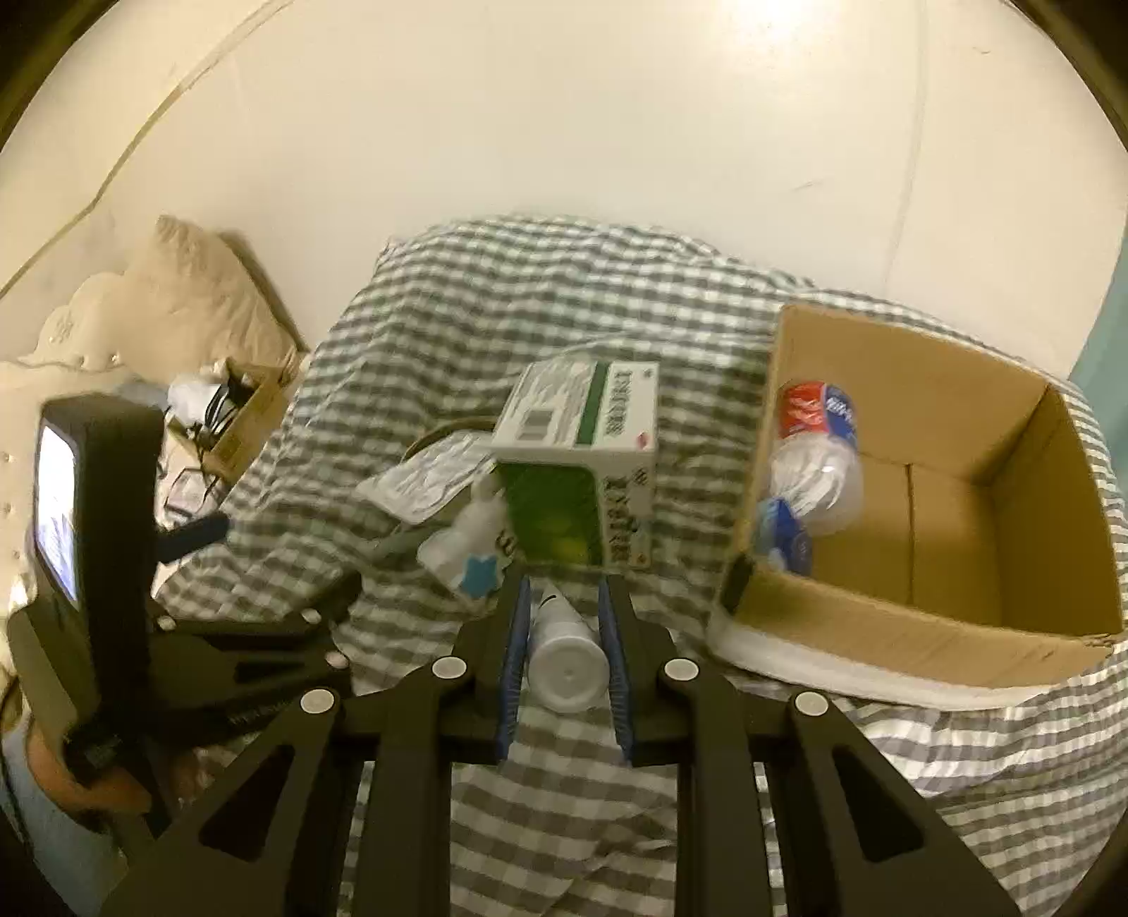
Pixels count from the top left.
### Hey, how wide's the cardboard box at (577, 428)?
approximately 0.073 m

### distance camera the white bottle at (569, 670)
approximately 0.088 m

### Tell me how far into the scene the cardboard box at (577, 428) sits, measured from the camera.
approximately 0.197 m

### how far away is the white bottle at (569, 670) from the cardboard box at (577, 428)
approximately 0.126 m

